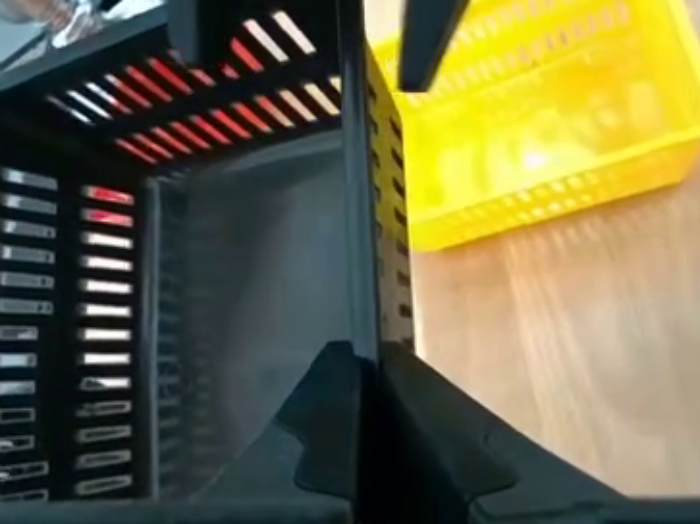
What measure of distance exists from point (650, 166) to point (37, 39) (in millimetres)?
3217

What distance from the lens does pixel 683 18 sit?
0.242 metres

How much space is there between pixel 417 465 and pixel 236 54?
0.096 m

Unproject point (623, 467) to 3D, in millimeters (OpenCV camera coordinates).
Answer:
(109, 82, 255)

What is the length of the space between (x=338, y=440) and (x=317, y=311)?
84 mm

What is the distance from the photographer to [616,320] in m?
0.275

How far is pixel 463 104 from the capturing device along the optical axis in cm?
34.7

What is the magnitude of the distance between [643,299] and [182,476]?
0.676 ft

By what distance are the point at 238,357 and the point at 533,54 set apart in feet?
0.800

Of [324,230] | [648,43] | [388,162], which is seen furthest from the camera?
[648,43]

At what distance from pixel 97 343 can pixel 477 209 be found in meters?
0.173

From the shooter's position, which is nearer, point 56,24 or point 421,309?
point 421,309

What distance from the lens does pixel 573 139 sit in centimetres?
31.1

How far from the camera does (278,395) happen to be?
152 millimetres

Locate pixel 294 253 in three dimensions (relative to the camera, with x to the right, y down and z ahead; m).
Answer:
(-0.014, -0.002, 0.157)

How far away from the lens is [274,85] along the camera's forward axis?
0.143 meters

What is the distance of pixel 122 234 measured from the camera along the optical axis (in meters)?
0.172

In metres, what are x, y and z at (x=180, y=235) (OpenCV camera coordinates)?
(-0.048, -0.007, 0.174)

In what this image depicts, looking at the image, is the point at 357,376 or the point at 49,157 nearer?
the point at 357,376

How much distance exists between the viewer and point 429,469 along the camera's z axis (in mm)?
72

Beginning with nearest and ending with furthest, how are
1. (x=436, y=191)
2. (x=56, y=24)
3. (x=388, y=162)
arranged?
(x=388, y=162), (x=436, y=191), (x=56, y=24)

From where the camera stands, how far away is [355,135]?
0.104 meters
